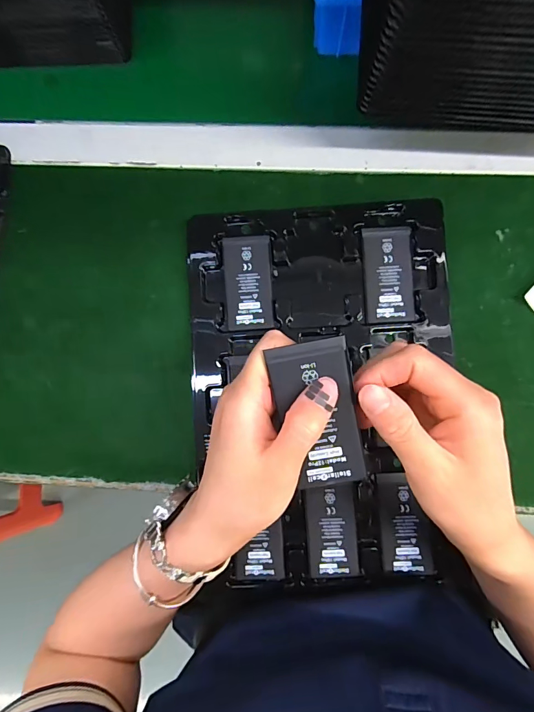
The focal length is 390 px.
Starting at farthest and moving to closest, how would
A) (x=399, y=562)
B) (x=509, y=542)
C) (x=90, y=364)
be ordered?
(x=90, y=364)
(x=399, y=562)
(x=509, y=542)

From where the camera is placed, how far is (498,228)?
13.81 inches

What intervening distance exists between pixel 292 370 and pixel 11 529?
3.384 ft

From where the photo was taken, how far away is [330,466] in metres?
0.22

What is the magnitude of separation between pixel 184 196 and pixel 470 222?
266mm

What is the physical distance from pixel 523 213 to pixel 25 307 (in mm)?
468

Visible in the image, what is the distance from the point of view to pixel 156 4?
508mm

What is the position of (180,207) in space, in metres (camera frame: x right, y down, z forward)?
(-0.084, -0.144, 0.376)

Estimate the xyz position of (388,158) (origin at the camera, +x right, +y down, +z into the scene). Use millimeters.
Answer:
(112, -182, 358)

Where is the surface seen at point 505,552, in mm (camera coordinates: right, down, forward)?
(132, 109, 215)

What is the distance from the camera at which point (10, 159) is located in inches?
14.73

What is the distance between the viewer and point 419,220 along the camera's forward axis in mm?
344

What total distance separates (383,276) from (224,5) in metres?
0.47

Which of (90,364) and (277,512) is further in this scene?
(90,364)

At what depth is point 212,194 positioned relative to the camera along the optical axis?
0.37m

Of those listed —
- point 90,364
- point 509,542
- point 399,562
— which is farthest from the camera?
point 90,364

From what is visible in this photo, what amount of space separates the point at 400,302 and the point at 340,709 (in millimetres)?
286

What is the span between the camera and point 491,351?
344mm

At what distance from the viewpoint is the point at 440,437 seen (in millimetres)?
208

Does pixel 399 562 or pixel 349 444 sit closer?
pixel 349 444

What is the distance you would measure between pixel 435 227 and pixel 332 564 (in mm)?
308

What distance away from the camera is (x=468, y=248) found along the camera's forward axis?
0.35 meters

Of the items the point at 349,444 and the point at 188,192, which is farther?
the point at 188,192
